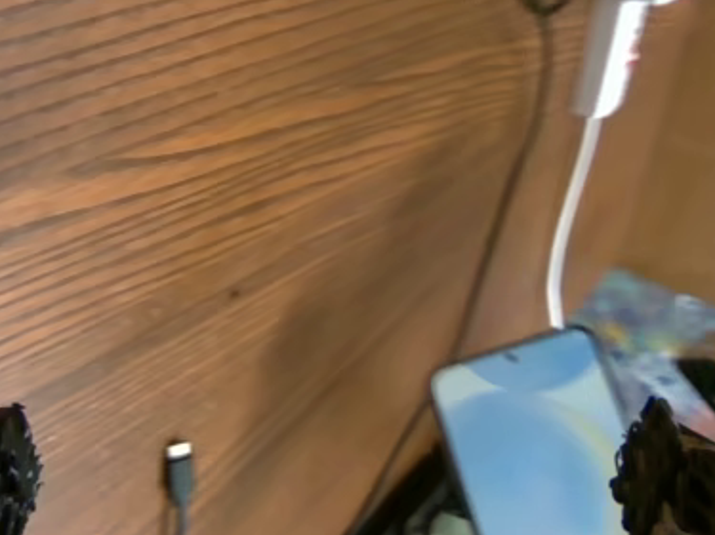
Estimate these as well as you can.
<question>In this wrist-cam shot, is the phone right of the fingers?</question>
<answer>Yes.</answer>
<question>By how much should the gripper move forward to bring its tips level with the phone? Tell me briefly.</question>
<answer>The gripper's remaining advance to be level with the phone is 14.9 cm.</answer>
